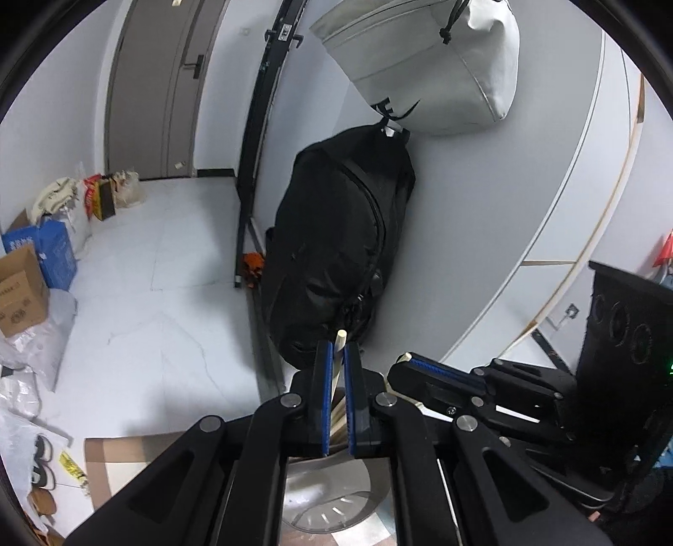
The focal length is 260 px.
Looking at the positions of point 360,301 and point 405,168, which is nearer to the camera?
point 405,168

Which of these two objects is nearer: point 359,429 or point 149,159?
point 359,429

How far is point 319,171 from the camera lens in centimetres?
35.1

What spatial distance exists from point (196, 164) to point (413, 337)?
6.898 ft

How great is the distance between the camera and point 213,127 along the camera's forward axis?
1566 mm

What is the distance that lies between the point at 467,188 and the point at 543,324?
1.571 m

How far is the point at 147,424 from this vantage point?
0.499 meters

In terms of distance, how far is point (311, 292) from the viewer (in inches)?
15.25

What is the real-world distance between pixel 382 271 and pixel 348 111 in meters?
0.390

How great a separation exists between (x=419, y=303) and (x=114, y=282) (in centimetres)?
113.6

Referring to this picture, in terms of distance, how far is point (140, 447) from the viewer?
1.422 ft

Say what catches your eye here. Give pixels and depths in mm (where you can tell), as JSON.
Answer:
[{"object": "shiny metal utensil holder", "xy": [332, 504]}, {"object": "pale wooden chopstick", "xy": [341, 336]}, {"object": "grey fabric bag", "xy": [425, 63]}, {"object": "black backpack", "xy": [337, 252], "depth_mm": 339}]

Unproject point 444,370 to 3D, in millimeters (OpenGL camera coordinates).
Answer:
(58, -44, -123)

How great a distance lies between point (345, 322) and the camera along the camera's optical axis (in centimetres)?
41.9

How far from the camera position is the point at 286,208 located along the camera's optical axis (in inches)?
17.01

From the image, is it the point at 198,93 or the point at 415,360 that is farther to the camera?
the point at 198,93

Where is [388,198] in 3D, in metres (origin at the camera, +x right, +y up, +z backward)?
(0.069, 0.115, -0.318)

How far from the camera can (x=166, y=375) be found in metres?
0.636
